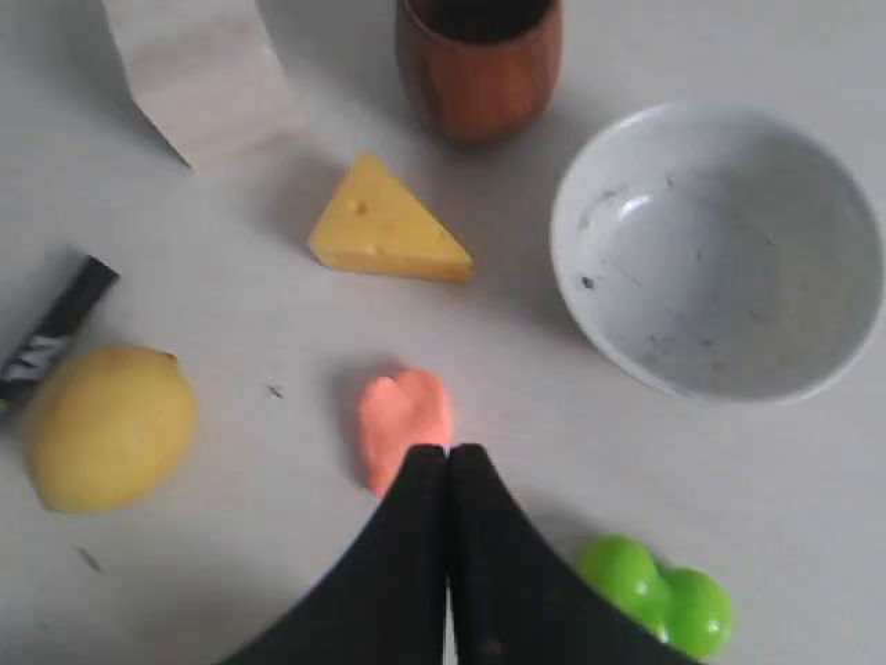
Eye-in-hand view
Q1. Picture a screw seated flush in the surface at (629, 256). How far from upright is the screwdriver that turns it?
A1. Approx. 4°.

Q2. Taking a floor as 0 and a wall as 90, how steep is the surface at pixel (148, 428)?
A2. Approx. 49°.

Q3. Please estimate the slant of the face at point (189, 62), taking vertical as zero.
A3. Approx. 83°.

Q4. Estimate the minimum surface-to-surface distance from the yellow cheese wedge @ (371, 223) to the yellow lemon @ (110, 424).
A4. Approx. 7.3 cm.

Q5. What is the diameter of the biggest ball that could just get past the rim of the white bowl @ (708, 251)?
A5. Approx. 12.2 cm.

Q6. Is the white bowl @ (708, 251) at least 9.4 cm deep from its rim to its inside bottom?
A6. No.

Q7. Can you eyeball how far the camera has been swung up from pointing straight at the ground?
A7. Approx. 14°.

